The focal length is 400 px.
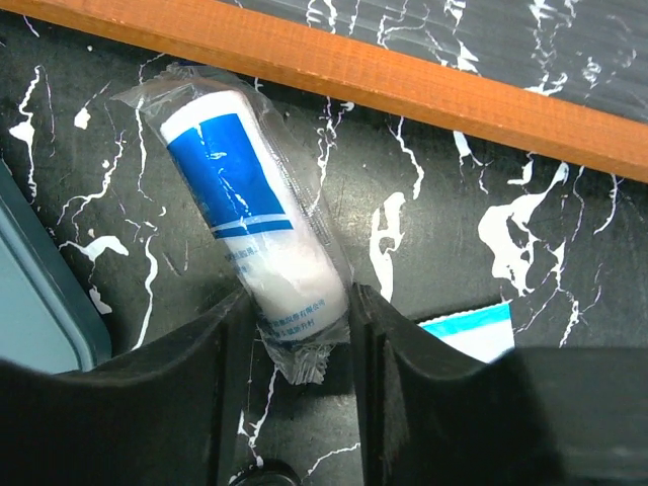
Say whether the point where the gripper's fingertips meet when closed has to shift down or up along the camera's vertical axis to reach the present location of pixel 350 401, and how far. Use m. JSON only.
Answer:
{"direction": "down", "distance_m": 0.045}

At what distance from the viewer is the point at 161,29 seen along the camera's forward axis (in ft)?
0.401

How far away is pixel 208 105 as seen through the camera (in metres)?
0.115

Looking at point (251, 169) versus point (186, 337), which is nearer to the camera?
point (186, 337)

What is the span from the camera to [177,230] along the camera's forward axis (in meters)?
0.150

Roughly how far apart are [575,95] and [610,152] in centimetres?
3.8

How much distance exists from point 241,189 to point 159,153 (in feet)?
0.169

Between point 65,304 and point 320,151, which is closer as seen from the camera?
point 65,304

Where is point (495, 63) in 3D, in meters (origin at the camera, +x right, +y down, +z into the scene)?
(0.069, -0.075, 0.160)

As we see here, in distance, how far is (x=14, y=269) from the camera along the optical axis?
14.2cm

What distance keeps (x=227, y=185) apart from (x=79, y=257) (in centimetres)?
7.2

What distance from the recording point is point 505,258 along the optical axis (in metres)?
0.166

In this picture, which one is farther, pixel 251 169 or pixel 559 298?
pixel 559 298

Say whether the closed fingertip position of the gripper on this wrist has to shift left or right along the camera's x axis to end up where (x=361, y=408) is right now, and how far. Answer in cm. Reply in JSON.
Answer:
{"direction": "right", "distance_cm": 1.8}

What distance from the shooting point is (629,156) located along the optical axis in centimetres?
14.3

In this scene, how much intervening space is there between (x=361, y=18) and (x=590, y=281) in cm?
14.6

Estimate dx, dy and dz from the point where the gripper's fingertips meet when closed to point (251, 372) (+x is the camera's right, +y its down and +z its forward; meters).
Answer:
(-0.020, 0.032, 0.006)

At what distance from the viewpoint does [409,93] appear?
133mm

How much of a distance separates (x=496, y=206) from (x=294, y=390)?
4.39 inches

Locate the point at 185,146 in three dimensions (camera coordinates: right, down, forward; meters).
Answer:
(-0.041, -0.029, 0.116)

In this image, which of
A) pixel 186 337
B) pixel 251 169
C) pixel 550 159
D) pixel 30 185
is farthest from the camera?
pixel 550 159

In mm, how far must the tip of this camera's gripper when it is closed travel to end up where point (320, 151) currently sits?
55

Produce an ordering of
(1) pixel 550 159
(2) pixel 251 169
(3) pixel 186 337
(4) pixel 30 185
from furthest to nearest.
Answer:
1. (1) pixel 550 159
2. (4) pixel 30 185
3. (2) pixel 251 169
4. (3) pixel 186 337

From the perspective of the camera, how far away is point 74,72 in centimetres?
14.4

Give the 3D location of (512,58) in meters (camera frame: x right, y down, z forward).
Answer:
(0.077, -0.077, 0.161)

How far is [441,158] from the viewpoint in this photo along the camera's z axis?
16.1 centimetres

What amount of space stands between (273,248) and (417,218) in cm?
6.6
